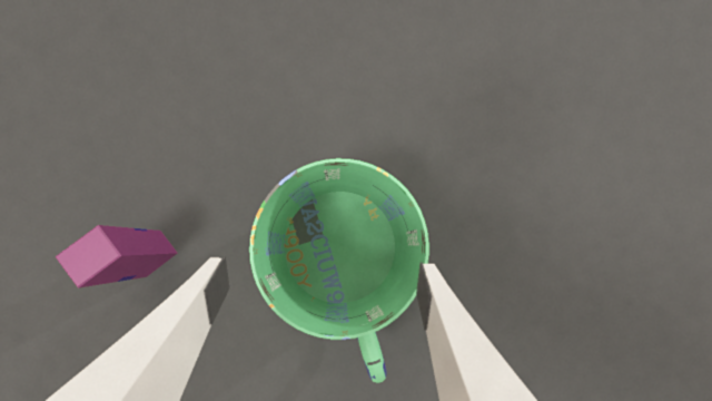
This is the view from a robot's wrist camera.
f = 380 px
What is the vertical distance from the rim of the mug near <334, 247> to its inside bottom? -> ~10 cm.
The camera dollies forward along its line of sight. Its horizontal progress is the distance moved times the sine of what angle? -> ~7°.
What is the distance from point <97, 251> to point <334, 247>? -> ~15 cm.
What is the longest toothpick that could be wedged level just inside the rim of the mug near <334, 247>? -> ~8 cm.
